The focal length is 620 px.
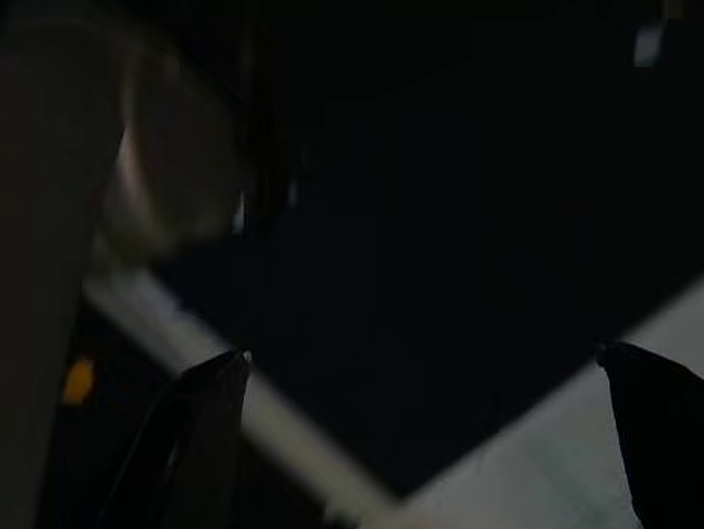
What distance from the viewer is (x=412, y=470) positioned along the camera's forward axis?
622 mm

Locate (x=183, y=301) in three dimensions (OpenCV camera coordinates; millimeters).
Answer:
(-139, 30, 514)

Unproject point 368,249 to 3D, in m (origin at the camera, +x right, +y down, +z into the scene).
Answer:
(0.014, -0.013, 0.517)

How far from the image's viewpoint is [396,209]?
0.501 metres

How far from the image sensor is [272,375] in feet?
1.835

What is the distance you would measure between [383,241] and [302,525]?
314 mm

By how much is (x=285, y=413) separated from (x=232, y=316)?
114mm

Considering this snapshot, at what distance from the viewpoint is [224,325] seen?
532mm

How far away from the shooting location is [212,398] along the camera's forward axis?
0.296ft

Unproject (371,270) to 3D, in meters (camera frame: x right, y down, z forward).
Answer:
(0.016, 0.005, 0.526)

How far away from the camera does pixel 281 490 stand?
1.983 ft

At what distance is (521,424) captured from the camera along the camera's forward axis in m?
0.614

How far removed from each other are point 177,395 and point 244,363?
2.4cm

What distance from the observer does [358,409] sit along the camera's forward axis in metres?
0.588

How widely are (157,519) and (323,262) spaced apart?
448 mm

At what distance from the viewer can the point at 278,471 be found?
59.7cm

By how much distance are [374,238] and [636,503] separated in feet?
1.384
